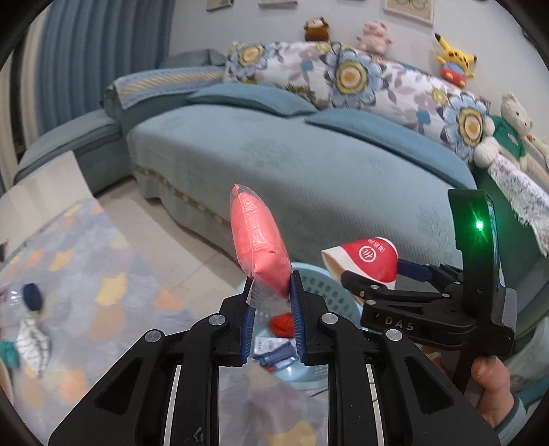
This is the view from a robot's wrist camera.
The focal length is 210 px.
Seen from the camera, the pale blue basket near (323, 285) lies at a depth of 0.465 meters.
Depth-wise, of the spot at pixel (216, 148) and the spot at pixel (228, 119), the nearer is the spot at pixel (216, 148).
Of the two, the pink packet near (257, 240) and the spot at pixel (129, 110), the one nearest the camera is the pink packet near (257, 240).
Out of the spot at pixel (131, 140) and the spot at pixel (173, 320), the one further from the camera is the spot at pixel (131, 140).
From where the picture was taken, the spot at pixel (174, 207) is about 0.785 meters away.
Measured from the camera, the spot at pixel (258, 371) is 0.169 meters away.
